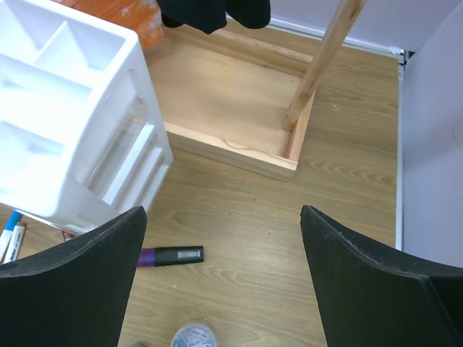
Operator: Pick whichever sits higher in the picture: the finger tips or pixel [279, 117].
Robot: pixel [279, 117]
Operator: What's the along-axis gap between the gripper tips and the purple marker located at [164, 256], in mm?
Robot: 98
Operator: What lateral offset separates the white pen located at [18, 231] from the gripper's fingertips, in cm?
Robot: 31.4 to the left
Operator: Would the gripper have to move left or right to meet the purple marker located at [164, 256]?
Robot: left
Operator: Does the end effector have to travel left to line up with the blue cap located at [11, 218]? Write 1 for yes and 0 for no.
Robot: 1
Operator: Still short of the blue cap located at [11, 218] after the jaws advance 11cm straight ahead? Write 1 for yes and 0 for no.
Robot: 1
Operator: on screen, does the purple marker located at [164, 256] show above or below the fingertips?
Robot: below
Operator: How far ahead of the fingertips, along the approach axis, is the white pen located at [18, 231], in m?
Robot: 0.127
